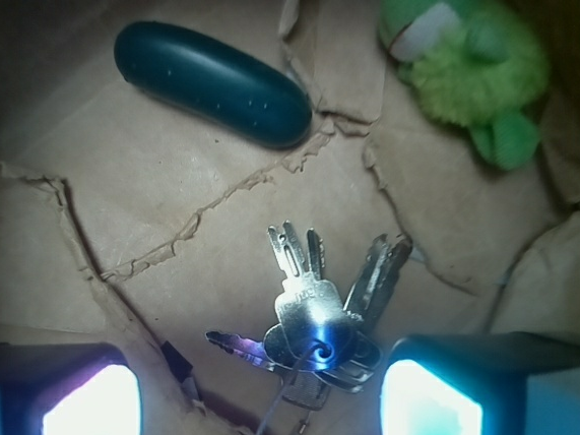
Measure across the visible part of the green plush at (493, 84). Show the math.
True size ≈ 4.3 cm
Edge pixels: (411, 84), (546, 84)
Size in the image = 546 − 411 = 135 px
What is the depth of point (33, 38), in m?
0.112
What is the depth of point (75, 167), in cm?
12.3
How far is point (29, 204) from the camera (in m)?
0.120
